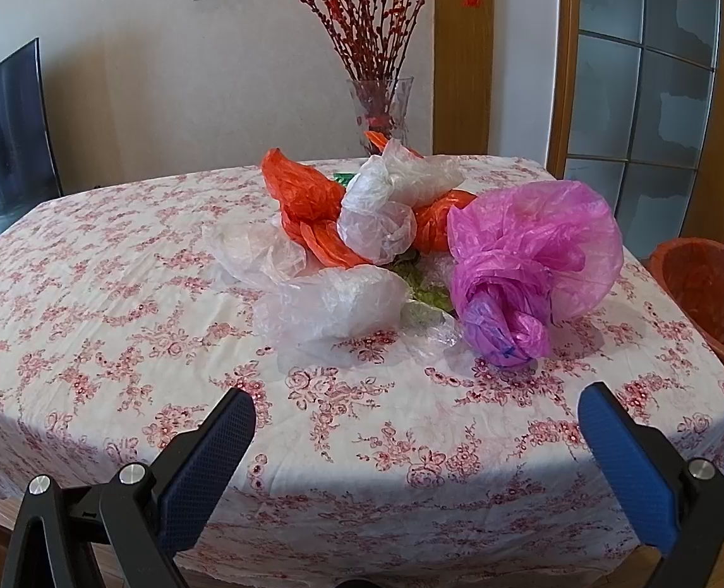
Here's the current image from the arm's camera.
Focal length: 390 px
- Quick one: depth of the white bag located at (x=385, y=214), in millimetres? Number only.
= 314
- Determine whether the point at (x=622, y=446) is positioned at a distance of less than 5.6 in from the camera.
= yes
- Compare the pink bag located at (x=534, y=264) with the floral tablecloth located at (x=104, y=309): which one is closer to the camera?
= pink bag
